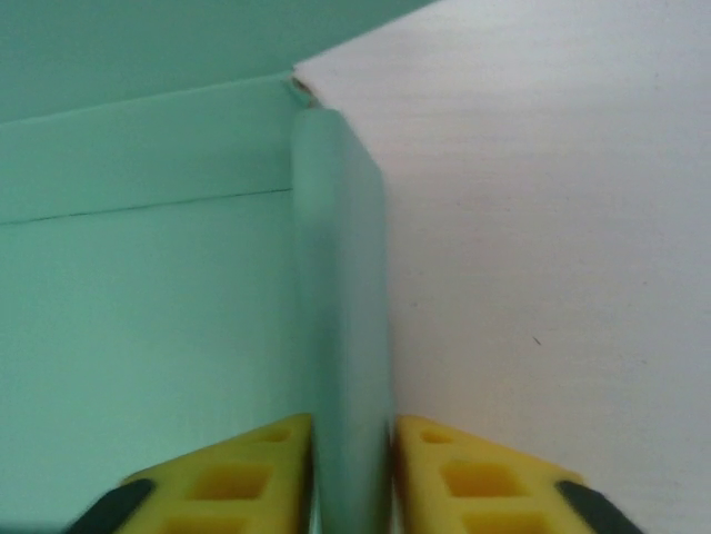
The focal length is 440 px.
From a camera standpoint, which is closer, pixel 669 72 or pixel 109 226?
pixel 669 72

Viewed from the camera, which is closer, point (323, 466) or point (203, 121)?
point (323, 466)

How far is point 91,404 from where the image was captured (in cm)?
12.2

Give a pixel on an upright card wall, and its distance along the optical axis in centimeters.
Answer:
(339, 289), 6.9 centimeters

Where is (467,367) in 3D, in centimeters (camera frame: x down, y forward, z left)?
(2.3, 9.8, -2.5)

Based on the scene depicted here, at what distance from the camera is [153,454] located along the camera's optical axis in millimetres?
119

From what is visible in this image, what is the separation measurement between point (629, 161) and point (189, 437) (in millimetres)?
126

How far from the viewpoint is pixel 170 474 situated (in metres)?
0.07

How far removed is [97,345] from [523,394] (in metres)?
0.11

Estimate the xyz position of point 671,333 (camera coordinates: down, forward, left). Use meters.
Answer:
(0.014, 0.089, -0.065)

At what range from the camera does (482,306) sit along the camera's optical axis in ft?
0.32

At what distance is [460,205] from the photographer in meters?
0.10

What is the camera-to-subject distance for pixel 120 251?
121mm

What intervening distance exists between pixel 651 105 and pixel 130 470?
0.515 ft

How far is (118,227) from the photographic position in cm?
12.1

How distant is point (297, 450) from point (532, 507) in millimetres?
37

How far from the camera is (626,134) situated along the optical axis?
0.295 ft

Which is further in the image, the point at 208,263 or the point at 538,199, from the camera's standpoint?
the point at 208,263
